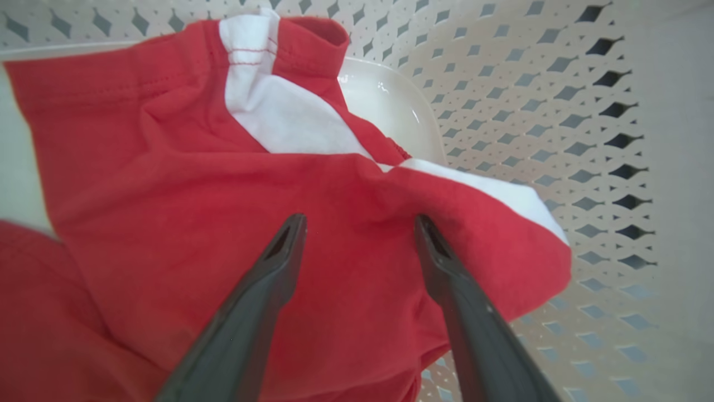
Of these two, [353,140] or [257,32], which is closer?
[257,32]

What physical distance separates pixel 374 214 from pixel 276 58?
0.279ft

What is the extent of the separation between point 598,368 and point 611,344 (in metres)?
0.011

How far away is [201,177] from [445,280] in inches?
4.31

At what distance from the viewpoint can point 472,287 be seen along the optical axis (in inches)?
2.97

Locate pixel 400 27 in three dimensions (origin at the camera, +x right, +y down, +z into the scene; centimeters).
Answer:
(2.1, -9.4, 13.4)

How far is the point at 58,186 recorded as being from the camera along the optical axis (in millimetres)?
103

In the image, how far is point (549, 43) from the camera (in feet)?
0.345

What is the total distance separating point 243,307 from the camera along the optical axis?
2.71 inches

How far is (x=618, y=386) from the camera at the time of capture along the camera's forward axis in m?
0.098

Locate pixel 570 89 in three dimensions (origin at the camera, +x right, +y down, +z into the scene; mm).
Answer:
(86, -50, 106)

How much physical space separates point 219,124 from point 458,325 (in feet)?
0.432

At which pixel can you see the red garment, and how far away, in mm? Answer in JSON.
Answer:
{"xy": [167, 196], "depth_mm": 116}

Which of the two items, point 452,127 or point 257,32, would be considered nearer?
point 257,32

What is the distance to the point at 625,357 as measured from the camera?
99 mm

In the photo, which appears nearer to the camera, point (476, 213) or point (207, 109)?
point (476, 213)

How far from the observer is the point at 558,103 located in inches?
4.34

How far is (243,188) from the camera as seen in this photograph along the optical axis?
12.7 centimetres
